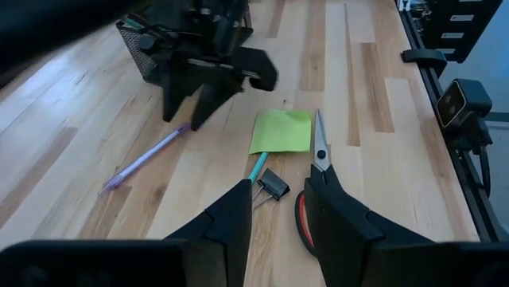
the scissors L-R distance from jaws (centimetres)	right by 6.3
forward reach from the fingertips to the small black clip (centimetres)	15.8
